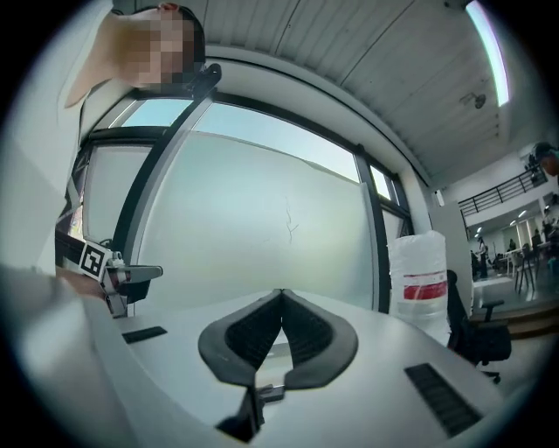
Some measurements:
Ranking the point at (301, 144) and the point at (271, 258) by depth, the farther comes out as the point at (301, 144).
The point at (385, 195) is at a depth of 1.566 m.
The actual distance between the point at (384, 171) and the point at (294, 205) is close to 1.937 m.
